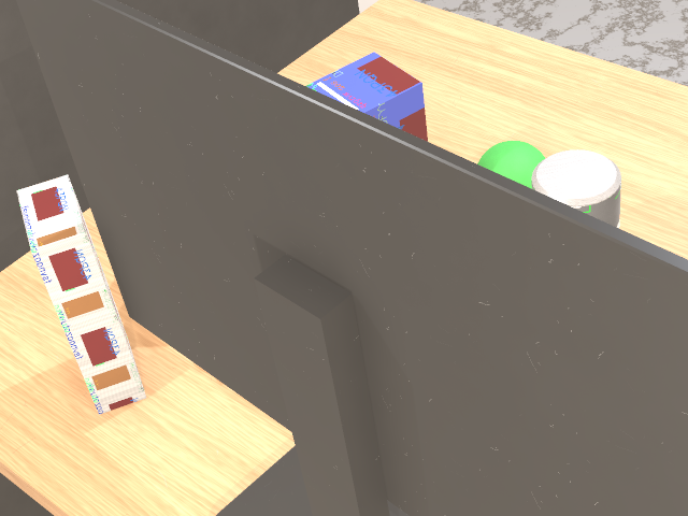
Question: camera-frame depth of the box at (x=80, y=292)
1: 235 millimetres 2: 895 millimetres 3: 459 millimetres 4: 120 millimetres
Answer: 2

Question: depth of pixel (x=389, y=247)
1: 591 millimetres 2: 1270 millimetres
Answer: 1

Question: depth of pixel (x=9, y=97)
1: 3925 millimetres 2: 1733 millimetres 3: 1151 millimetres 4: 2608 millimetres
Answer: 3

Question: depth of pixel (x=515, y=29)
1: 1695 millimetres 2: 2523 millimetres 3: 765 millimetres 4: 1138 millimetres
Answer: 2

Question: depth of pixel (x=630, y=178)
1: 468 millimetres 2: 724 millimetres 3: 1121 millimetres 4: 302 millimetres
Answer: 3

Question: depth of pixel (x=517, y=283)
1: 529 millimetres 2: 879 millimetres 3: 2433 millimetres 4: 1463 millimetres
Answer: 1

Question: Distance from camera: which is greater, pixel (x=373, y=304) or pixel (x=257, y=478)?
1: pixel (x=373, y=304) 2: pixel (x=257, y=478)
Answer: 2

